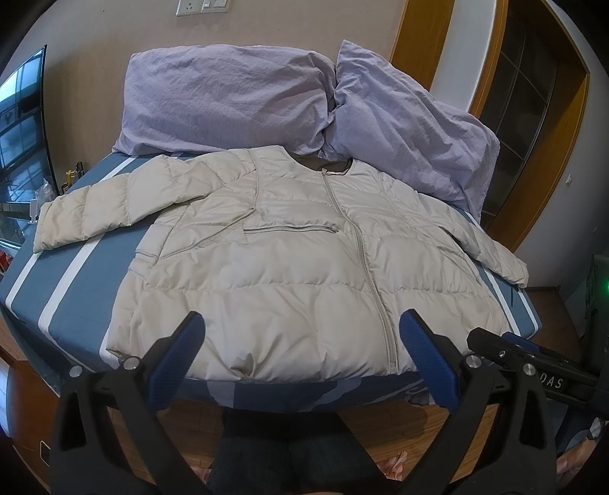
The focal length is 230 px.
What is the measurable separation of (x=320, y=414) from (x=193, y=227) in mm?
428

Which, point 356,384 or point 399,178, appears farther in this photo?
point 399,178

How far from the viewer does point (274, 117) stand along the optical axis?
20.05 inches

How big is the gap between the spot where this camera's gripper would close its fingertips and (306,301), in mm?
94

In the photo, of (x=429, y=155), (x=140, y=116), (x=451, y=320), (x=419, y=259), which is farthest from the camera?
(x=429, y=155)

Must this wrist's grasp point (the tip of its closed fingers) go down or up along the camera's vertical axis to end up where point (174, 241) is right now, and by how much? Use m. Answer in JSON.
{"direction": "up", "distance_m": 0.043}

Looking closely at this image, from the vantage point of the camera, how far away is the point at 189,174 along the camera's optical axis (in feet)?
1.199

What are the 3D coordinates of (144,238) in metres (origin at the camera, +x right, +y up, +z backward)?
(-0.221, 0.014, -0.271)

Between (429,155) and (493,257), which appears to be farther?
(429,155)

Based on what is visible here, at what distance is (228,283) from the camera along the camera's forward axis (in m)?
0.239

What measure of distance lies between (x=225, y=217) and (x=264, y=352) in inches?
7.98

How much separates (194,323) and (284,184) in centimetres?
37.5

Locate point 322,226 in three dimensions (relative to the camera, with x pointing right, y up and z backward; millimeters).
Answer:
(26, 29, -313)

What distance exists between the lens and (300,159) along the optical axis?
0.554 meters

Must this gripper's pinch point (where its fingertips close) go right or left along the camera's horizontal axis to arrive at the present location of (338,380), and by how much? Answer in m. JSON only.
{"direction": "right", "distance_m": 0.033}

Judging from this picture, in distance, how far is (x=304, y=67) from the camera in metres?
0.472

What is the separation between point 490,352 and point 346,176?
0.513 m

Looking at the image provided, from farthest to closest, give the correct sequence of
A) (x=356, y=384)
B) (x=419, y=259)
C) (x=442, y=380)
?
(x=419, y=259)
(x=356, y=384)
(x=442, y=380)

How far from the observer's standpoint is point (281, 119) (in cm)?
51.7

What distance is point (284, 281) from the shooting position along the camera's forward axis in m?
0.240

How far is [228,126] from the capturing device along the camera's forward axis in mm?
496

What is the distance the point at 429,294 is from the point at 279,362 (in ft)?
0.715

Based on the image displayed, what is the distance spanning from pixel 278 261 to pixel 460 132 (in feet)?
2.310

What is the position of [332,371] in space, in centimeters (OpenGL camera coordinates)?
(2.5, -10.5, -18.1)

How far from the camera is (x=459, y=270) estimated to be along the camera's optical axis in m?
0.337

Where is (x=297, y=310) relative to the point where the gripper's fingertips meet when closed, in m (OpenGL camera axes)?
(-0.005, -0.023, -0.082)

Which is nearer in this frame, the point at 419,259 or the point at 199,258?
the point at 199,258
